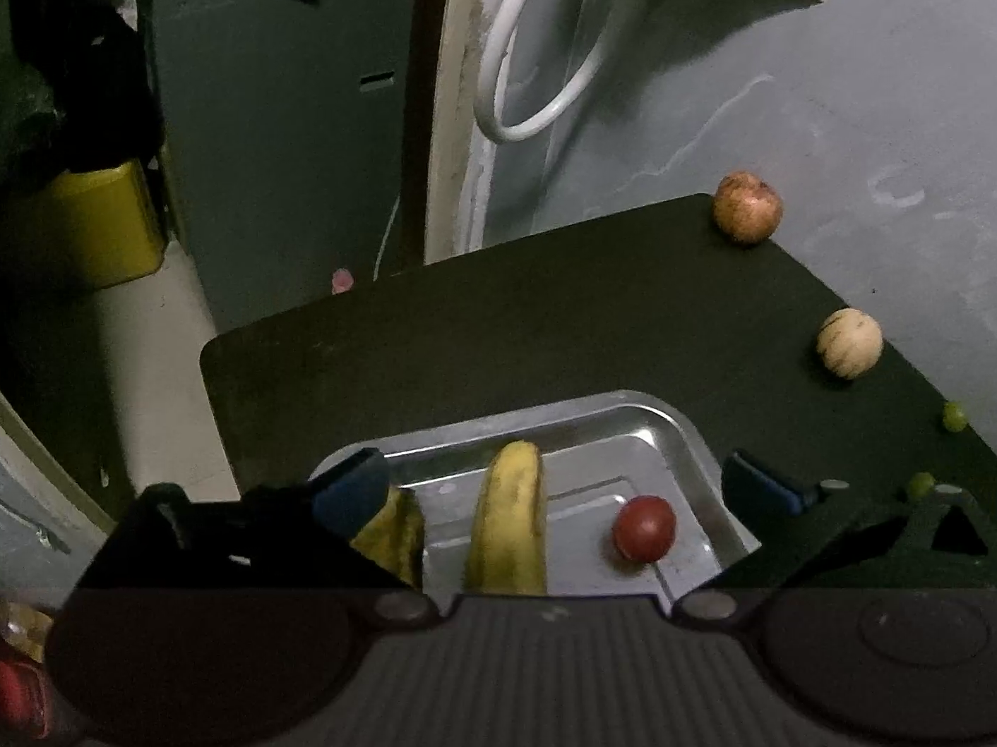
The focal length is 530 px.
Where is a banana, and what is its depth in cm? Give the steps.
Pixel: (508, 527)
Edge pixels: (474, 518), (545, 518)
Size in the image = 545 − 474 = 71 px
Physical size ≈ 2.9 cm
Depth = focal length × physical size / size in the image = 530 × 2.9 / 71 = 21.6 cm
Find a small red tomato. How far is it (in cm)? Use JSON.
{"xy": [646, 520], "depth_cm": 21.9}
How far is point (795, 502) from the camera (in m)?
0.103
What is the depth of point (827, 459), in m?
0.298
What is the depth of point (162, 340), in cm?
104.9
